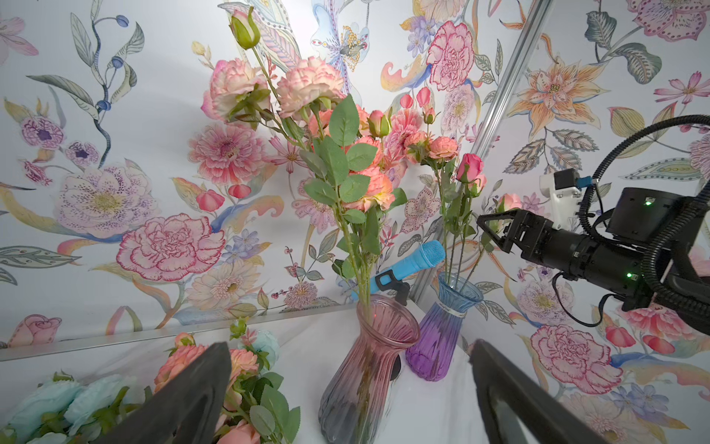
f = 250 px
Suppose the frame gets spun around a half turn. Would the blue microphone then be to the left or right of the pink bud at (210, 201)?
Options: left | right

left

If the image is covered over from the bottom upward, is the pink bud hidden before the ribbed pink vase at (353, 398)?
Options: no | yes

no

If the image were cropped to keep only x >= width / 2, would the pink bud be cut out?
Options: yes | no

yes

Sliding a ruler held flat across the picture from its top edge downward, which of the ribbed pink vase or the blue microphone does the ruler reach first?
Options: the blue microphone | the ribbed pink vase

the blue microphone

